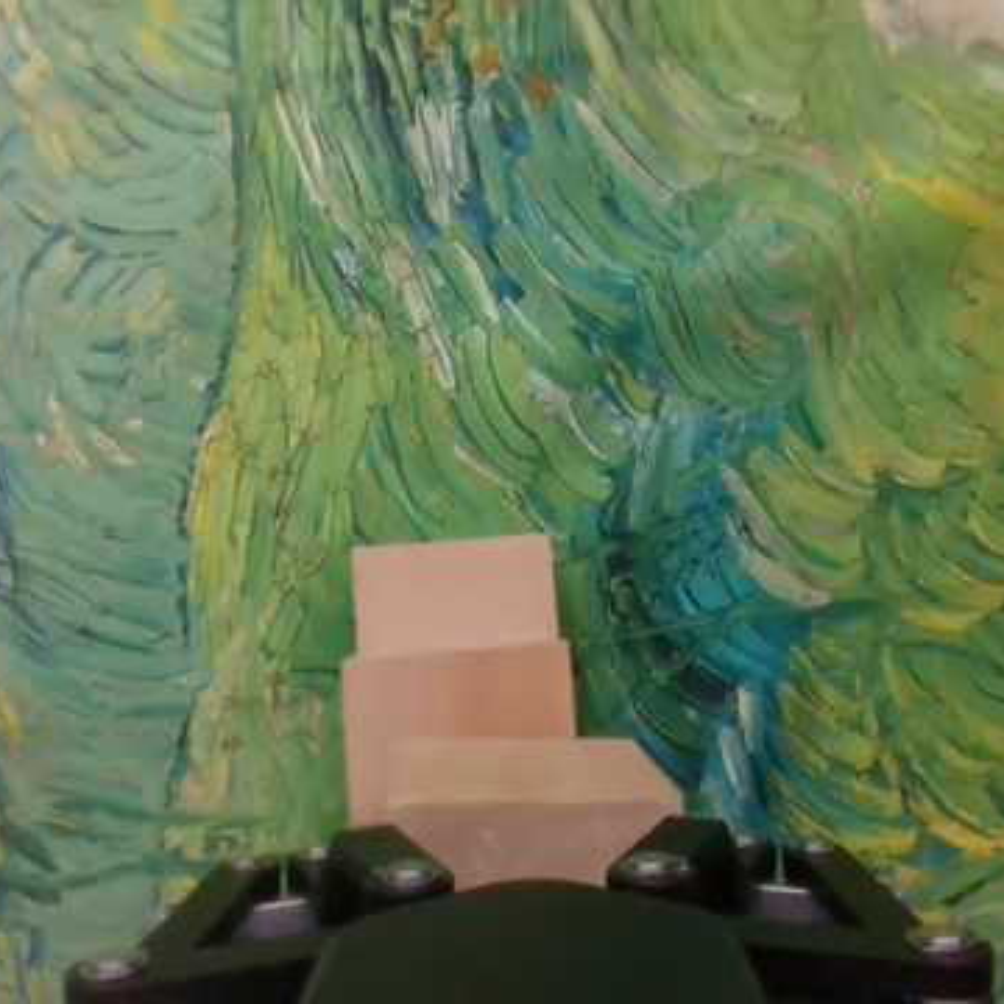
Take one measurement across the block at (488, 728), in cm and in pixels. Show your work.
Real size ≈ 5.6 cm
Endpoints: (346, 741), (571, 722)
Size in pixels = √((571 - 346)² + (741 - 722)²) = 226 px
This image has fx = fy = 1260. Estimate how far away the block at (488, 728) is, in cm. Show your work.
Depth = focal length × real size / size in pixels = 1260 × 5.6 / 226 = 31.2 cm
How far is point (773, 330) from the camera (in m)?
0.452
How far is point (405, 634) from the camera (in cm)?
37.2
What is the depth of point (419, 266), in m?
0.444
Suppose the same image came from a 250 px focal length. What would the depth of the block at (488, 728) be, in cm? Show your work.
Depth = focal length × real size / size in pixels = 250 × 5.6 / 226 = 6.2 cm
